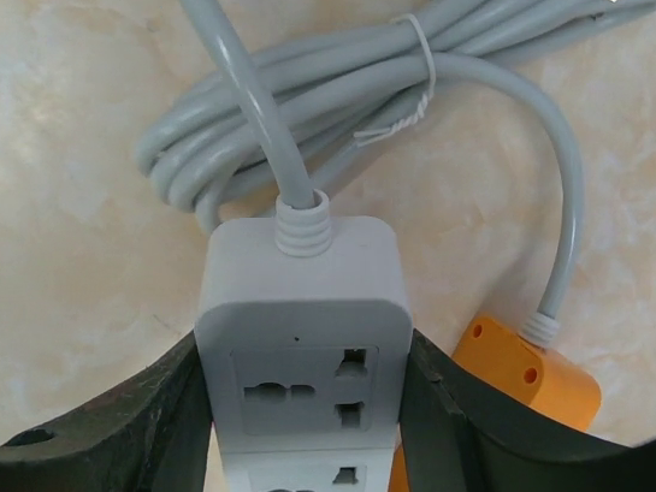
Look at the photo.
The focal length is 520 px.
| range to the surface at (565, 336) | 23.5 centimeters. |
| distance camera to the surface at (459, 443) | 7.2 centimeters. |
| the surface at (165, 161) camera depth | 14.2 centimeters. |
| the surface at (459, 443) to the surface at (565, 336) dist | 18.6 centimeters. |
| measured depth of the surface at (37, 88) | 15.9 centimeters. |
